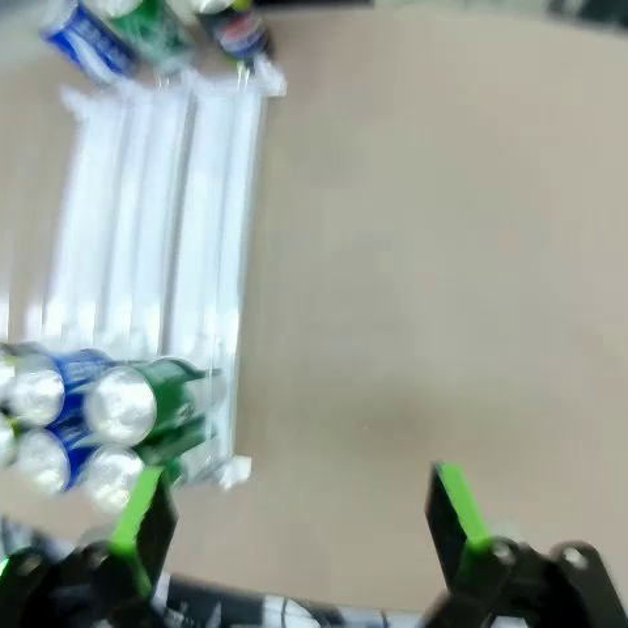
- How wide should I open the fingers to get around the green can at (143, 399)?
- About 5 cm.
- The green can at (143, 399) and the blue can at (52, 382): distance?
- About 8 cm.
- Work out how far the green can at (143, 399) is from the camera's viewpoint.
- About 29 cm.
